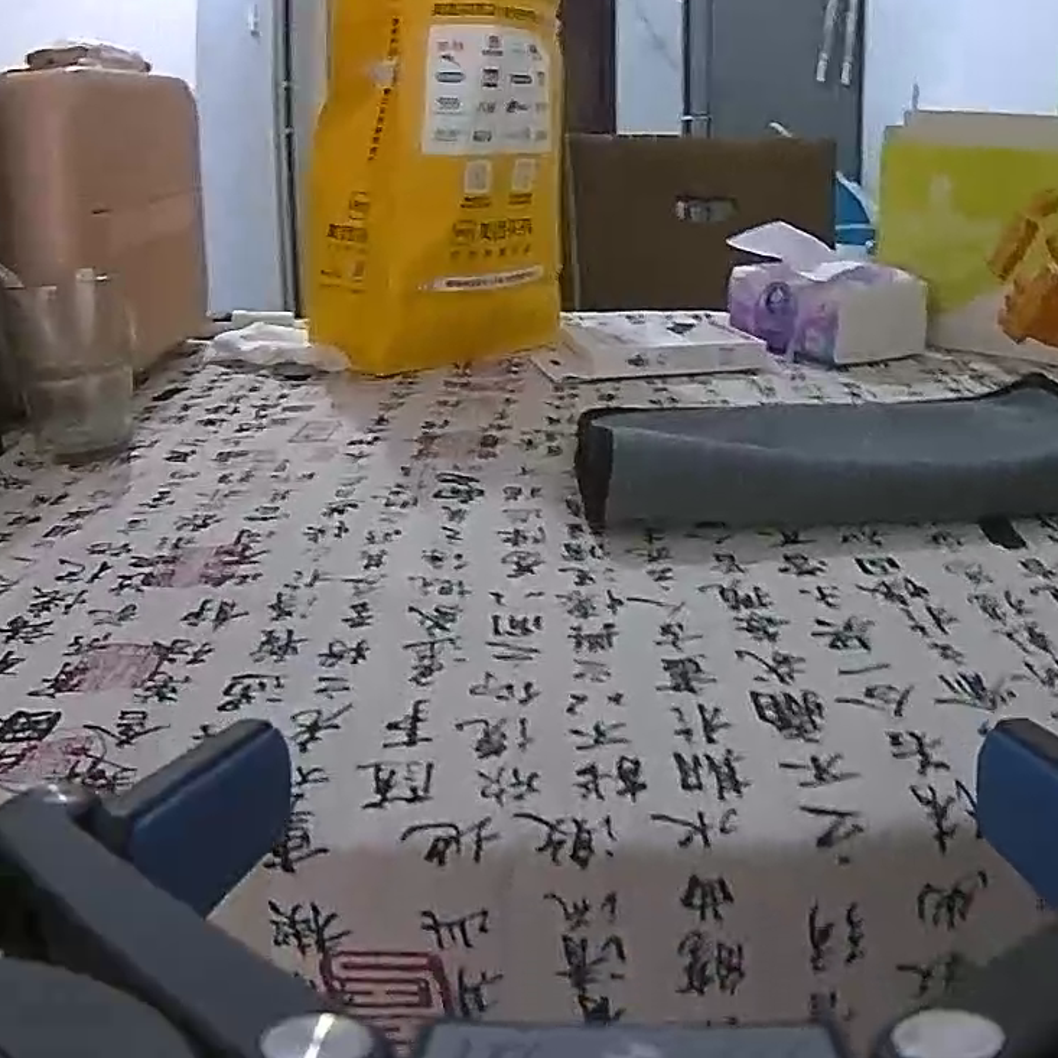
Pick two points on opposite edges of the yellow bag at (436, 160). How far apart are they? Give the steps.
Real size ≈ 18.4 cm
Endpoints: (313, 159), (557, 161)
Size in the image = √((557 − 313)² + (161 − 159)²) = 244 px
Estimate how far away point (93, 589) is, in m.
0.397
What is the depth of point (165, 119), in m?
0.751
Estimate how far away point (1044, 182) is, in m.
0.763
